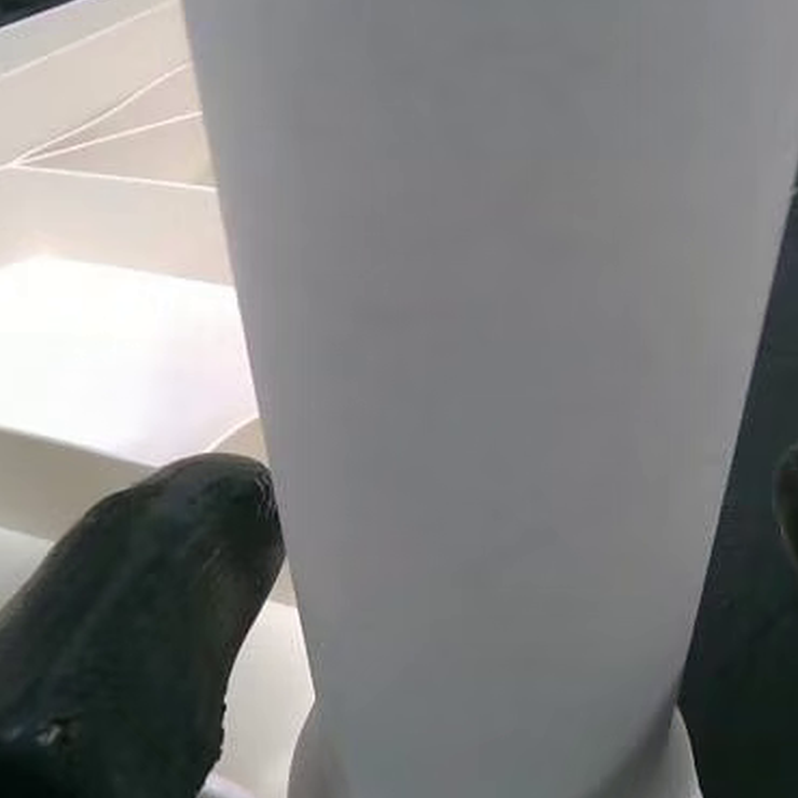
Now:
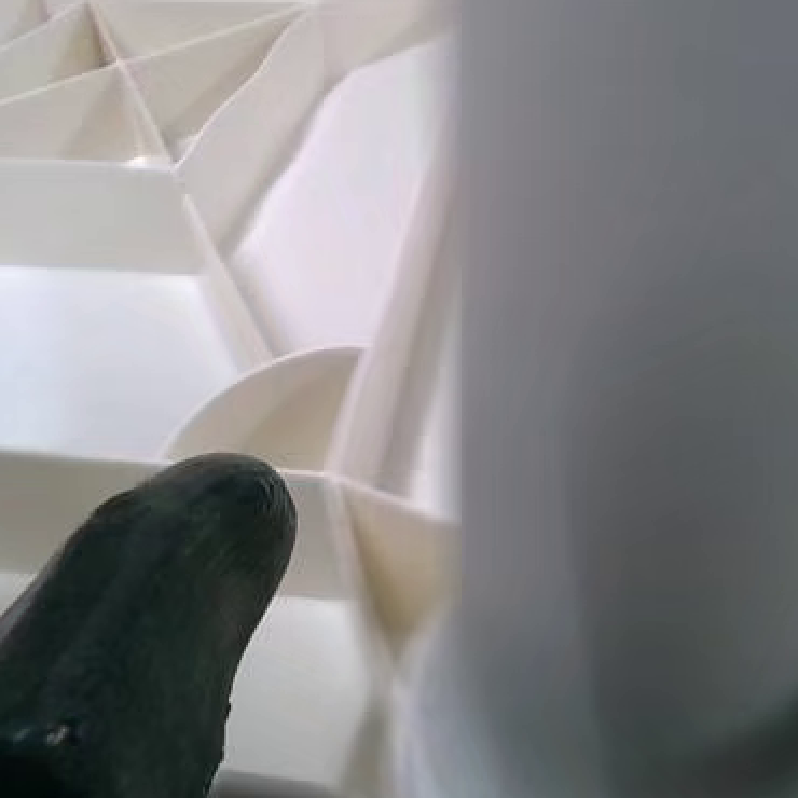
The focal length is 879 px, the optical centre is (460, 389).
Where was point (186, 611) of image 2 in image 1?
on the gripper
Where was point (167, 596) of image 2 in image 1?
on the gripper
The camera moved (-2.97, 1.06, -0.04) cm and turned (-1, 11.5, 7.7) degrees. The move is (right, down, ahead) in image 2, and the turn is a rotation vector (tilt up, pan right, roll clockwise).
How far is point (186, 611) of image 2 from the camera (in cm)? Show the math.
Same point in image 1: it moves with the camera, so can't triangulate
Depth by eye ≈ 7.0 cm
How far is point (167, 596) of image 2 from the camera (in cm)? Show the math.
Same point in image 1: it moves with the camera, so can't triangulate
Depth by eye ≈ 6.9 cm
